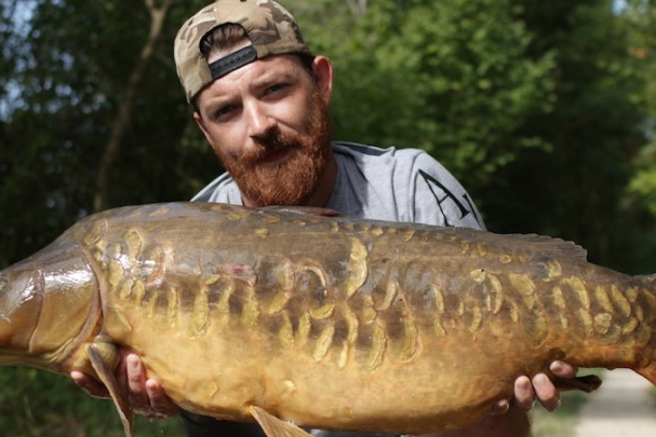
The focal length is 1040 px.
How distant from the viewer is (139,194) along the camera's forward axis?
10266 mm

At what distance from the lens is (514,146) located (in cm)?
2133

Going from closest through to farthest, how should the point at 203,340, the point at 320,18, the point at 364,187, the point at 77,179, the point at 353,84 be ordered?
1. the point at 203,340
2. the point at 364,187
3. the point at 77,179
4. the point at 353,84
5. the point at 320,18

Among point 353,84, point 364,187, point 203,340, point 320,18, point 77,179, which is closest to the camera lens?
point 203,340

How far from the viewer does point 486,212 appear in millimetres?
22316

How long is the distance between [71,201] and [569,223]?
2005cm

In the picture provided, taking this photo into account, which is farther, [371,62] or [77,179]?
[371,62]

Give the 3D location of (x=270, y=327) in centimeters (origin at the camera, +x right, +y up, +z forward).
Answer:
(-12, -24, 226)

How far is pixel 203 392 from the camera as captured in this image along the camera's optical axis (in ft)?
7.45

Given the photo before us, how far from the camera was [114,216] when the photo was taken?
2.43 metres

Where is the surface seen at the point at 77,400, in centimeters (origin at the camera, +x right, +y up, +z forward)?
(-179, -130, 740)

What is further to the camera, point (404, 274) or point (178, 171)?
point (178, 171)

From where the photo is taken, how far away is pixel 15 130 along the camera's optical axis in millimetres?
9068

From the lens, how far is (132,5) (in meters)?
10.1

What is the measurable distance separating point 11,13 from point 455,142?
10976 mm

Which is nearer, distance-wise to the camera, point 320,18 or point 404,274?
point 404,274

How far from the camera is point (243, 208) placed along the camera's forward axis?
96.8 inches

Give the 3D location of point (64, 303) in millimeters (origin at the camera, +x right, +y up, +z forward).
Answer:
(-589, -191, 2324)

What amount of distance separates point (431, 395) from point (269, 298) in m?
0.41

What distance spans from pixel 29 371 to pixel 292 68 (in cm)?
414

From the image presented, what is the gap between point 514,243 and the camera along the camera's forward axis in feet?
7.89

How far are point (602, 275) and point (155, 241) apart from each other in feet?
3.32

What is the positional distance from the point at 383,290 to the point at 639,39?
34.0 feet
